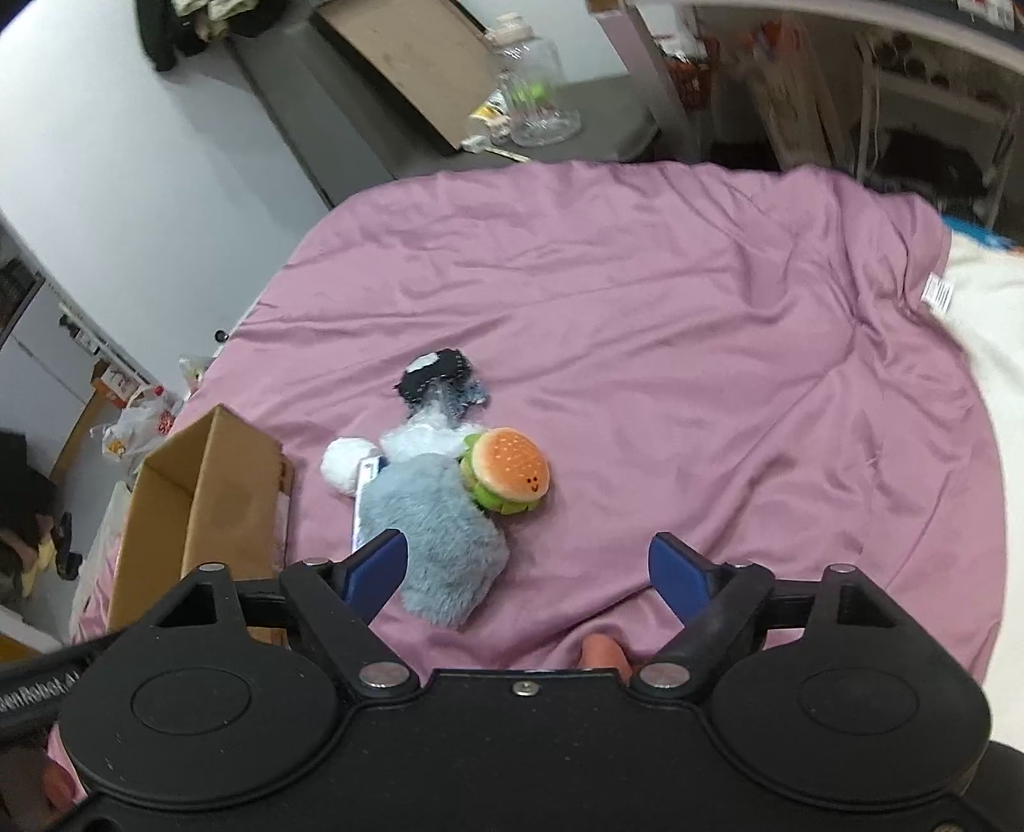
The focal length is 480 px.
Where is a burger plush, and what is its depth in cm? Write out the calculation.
Location: (506, 475)
Edges: (493, 429), (517, 513)
Size in the image = sqrt((517 - 493)^2 + (513 - 429)^2) = 87 px
Actual size: about 5.1 cm
Distance from the camera = focal length * actual size / size in the image = 480 * 5.1 / 87 = 28.1 cm
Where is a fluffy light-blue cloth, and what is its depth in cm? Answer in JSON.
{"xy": [421, 498], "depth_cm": 24.1}
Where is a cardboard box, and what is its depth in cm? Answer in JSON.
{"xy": [211, 495], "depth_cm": 29.1}
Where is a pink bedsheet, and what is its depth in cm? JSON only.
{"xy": [727, 365], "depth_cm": 31.8}
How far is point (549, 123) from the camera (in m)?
0.649
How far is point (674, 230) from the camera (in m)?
0.397
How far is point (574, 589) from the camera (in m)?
0.257
